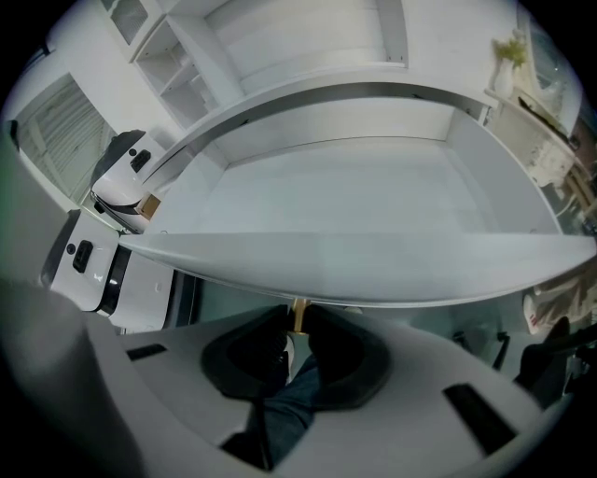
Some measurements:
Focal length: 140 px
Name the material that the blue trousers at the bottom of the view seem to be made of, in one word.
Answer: Denim
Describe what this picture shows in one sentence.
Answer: A fisheye view from a gripper shows its dark fingers at a small gold-coloured knob on an open, empty white drawer, with white furniture and a plant in the background.
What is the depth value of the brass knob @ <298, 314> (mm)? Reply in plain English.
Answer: Maybe 96 mm.
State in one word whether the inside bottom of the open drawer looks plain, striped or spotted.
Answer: Plain
